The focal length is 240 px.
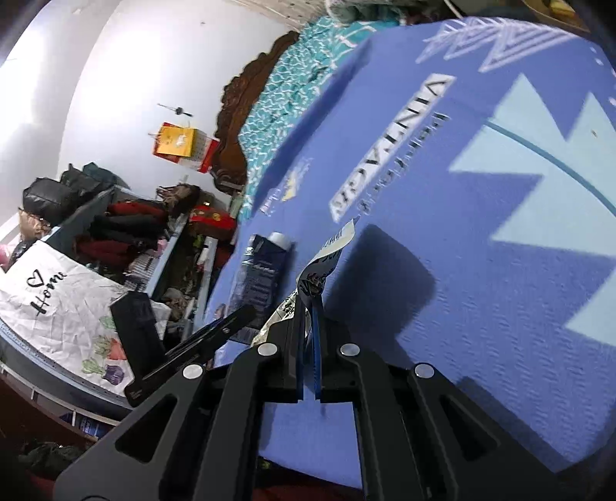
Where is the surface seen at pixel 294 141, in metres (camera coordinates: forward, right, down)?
(0.516, -0.032, -0.248)

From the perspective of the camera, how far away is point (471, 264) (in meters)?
0.076

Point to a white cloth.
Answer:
(66, 305)

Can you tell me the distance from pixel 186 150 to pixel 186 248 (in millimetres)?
967

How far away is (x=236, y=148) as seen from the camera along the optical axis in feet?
6.875

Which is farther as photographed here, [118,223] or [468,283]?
[118,223]

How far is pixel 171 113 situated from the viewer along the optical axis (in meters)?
1.801

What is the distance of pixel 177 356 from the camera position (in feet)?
0.523

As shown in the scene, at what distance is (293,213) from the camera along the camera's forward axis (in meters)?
0.313

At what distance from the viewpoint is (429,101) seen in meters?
0.129

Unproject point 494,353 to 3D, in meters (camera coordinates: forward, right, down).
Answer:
(0.055, 0.062, 0.035)

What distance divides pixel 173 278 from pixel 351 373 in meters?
1.920

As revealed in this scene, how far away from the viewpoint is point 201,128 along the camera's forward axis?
1.969m

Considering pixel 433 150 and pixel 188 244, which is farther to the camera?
pixel 188 244

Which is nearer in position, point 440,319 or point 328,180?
point 440,319

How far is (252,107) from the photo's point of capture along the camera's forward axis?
6.258ft

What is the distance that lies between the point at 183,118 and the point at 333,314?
2.507 metres

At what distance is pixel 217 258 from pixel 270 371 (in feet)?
7.000
